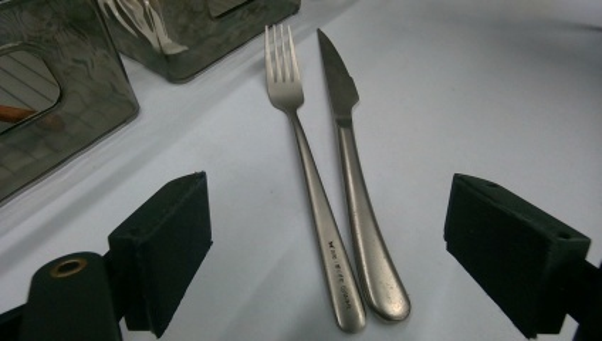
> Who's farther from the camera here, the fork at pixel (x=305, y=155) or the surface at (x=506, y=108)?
The surface at (x=506, y=108)
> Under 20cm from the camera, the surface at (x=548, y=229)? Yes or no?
Yes
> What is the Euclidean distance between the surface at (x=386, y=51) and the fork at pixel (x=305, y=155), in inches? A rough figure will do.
6in
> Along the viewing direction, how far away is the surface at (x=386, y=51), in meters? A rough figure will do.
0.26m
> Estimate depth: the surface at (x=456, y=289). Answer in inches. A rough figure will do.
6in
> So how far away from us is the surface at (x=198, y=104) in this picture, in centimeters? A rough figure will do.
20cm
